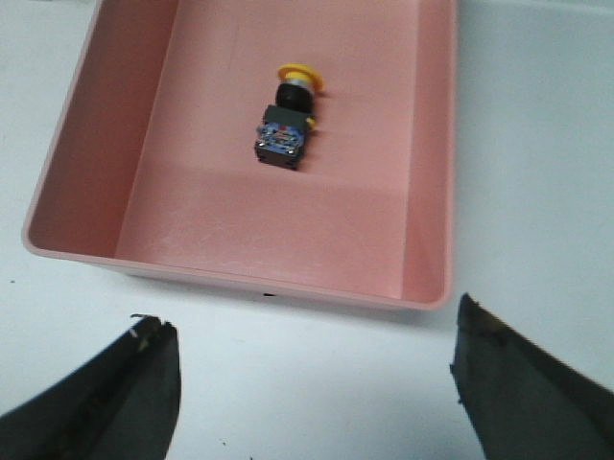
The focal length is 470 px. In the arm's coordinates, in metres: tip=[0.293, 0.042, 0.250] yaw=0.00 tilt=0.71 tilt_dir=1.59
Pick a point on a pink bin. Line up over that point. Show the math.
Pink bin: at (154, 189)
Where the gripper would land: (319, 377)
Error right in the image ≈ -0.128 m
Error up in the image ≈ 0.144 m
Image right, in the arm's axes = (cos(yaw), sin(yaw)) = (cos(0.00), sin(0.00)) = (1.000, 0.000)
Image up, in the arm's axes = (-sin(yaw), cos(yaw)) = (0.000, 1.000)
Move = error right · image right + error up · image up = -0.128 · (1.000, 0.000) + 0.144 · (0.000, 1.000) = (-0.128, 0.144) m
Target = tip + move = (0.293, 0.042) + (-0.128, 0.144) = (0.165, 0.186) m
Distance to move = √((-0.128)² + 0.144²) = 0.193 m
Lined up before moving (within 0.02 m)? 0.193 ≥ 0.02, so no
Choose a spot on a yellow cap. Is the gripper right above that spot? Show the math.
Yellow cap: at (303, 72)
Where the gripper would land: (319, 377)
Error right in the image ≈ -0.007 m
Error up in the image ≈ 0.228 m
Image right, in the arm's axes = (cos(yaw), sin(yaw)) = (cos(0.00), sin(0.00)) = (1.000, 0.000)
Image up, in the arm's axes = (-sin(yaw), cos(yaw)) = (0.000, 1.000)
Move = error right · image right + error up · image up = -0.007 · (1.000, 0.000) + 0.228 · (0.000, 1.000) = (-0.007, 0.228) m
Target = tip + move = (0.293, 0.042) + (-0.007, 0.228) = (0.286, 0.270) m
Distance to move = √((-0.007)² + 0.228²) = 0.228 m
Lined up (within 0.02 m)? 0.228 ≥ 0.02, so no
